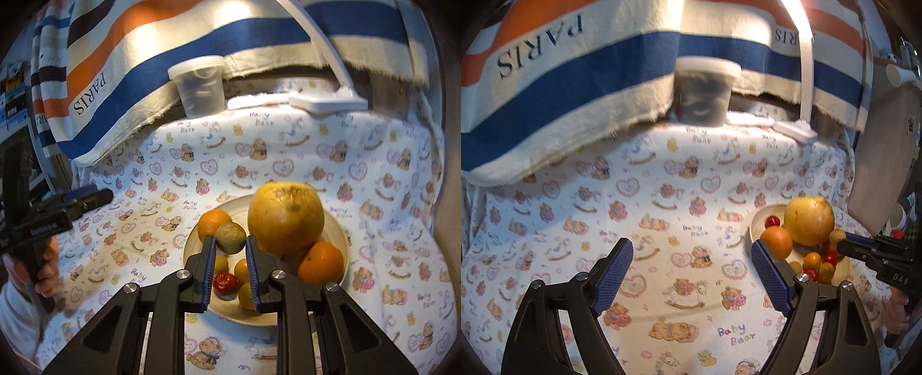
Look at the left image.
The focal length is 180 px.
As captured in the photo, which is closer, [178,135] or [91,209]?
[91,209]

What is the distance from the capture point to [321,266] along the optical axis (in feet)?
0.43

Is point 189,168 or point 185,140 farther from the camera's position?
point 189,168

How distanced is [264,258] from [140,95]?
12.54 inches

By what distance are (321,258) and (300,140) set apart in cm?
17.7

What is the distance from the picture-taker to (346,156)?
0.23 meters

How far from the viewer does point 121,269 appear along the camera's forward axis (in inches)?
8.22

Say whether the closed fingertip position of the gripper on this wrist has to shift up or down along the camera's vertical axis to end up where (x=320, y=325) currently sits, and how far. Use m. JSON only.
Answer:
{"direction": "down", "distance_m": 0.020}

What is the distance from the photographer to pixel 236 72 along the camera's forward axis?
26.5cm

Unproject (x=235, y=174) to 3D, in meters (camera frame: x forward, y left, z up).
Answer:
(0.309, -0.008, 0.036)

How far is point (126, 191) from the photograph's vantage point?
16.02 inches

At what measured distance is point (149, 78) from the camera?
0.24 metres

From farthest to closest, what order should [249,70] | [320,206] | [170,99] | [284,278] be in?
[170,99] > [249,70] > [320,206] > [284,278]

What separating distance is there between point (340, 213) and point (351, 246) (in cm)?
6.8

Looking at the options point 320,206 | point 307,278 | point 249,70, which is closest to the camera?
point 307,278

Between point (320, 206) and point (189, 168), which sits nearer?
point (320, 206)

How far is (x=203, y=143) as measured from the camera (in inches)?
11.45

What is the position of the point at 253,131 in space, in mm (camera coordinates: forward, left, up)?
(257, -35, 95)

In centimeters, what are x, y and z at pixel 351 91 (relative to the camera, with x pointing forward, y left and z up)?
(20.6, -20.4, 17.4)

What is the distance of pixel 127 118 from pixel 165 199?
0.601 feet

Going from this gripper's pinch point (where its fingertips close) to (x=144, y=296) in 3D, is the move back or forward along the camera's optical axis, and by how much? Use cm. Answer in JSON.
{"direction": "back", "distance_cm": 6.7}

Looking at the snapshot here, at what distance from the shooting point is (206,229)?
0.20 meters

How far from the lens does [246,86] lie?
12.71 inches

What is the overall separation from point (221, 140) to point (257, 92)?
149 mm

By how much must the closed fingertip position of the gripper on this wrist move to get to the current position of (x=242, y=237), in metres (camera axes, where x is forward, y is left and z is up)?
(-0.010, -0.007, 0.007)

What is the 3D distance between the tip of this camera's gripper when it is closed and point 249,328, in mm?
92

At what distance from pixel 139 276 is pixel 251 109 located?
299 mm
